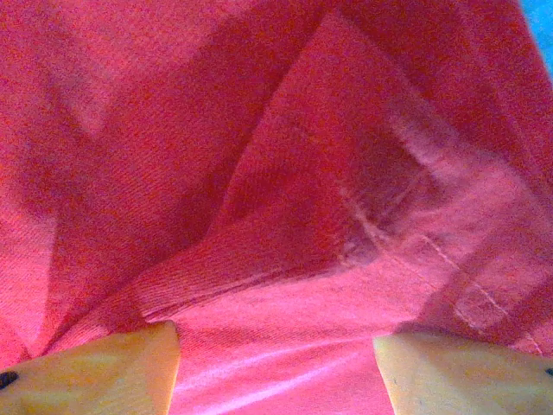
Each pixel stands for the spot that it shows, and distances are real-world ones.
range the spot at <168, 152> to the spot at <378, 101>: 0.044 meters
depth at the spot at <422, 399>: 0.071 meters
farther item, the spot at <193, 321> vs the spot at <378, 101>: the spot at <193, 321>
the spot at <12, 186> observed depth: 0.073 meters
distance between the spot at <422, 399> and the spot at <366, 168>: 0.050 meters
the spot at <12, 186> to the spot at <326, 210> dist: 0.068 meters
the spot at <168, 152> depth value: 0.071 meters
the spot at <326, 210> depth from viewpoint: 0.071 meters
